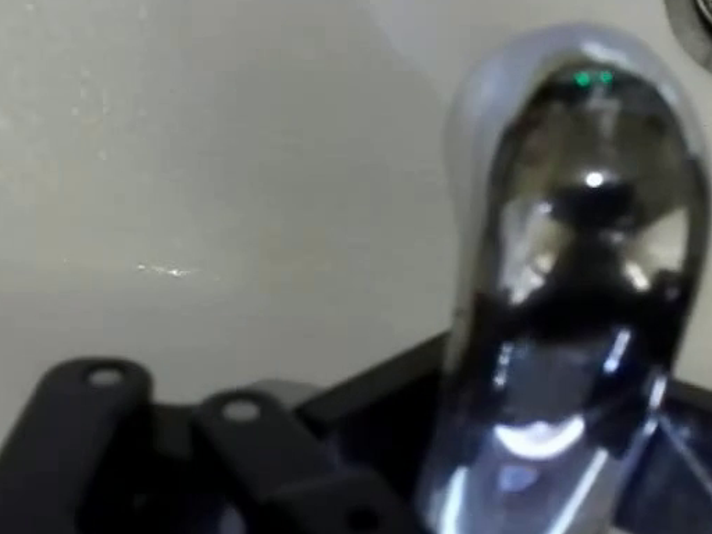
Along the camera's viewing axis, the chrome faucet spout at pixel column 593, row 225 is 131 mm out.
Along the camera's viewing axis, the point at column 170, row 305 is 496 mm out.
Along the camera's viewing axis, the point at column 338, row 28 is 476 mm out.
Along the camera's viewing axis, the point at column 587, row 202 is 130 mm out.
